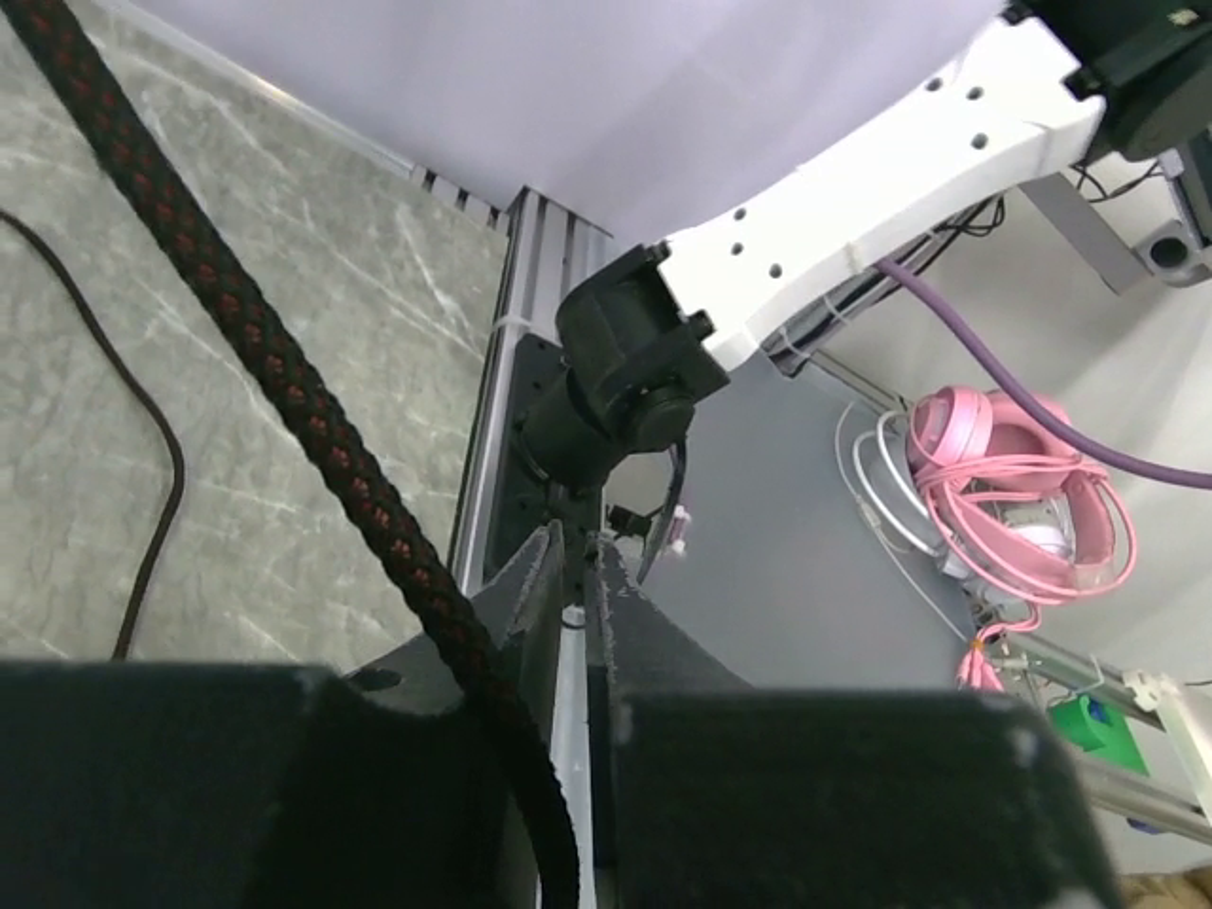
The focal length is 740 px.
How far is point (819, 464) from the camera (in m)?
0.683
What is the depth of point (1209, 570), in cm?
124.9
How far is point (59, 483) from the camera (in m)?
0.305
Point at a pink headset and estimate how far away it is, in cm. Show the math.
Pixel: (981, 459)
Edge pixels: (961, 387), (1073, 598)
Span in the image = √((1073 - 961)² + (598 - 387)²) = 239 px
True span ≈ 19.6 cm
Distance = focal length · true span / span in the image = 740 · 19.6 / 239 = 60.7 cm
